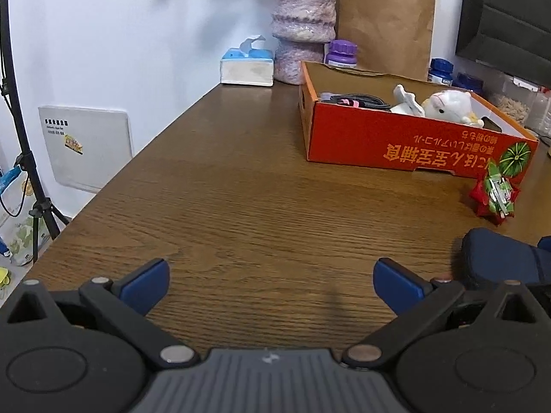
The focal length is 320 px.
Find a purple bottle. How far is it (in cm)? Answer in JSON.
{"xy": [341, 53], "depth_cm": 57.0}
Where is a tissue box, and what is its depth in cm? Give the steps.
Position in the image: (246, 64)
Endpoints: (220, 62), (273, 62)
Size in the image = 273 - 220 = 53 px
Physical size ≈ 10.1 cm
Distance from the camera = focal length · physical size / size in the image = 320 · 10.1 / 53 = 61.0 cm
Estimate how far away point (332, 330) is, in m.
0.18
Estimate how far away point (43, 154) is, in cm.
102.4
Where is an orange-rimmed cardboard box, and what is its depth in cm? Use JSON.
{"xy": [341, 134], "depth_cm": 33.5}
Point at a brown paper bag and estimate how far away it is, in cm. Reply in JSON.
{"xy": [384, 13], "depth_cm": 55.6}
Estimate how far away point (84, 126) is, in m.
0.91
